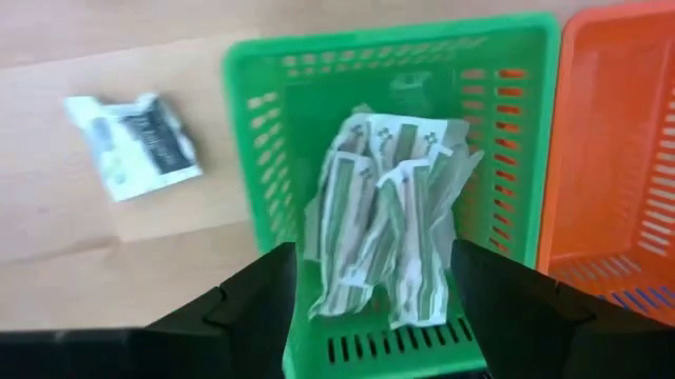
**Question:** My hand camera: how far up or down to the green tray @ (x=264, y=158) from my aim? [cm] No need to be exact. Use signs: + is up.
**Answer:** +2

**Question:** Is the green tray @ (x=264, y=158) left or right of the robot hand?
**Answer:** left

**Question:** How far forward until the jaws are level with the green tray @ (x=264, y=158)? [cm] No need to be exact.
**Answer:** 3

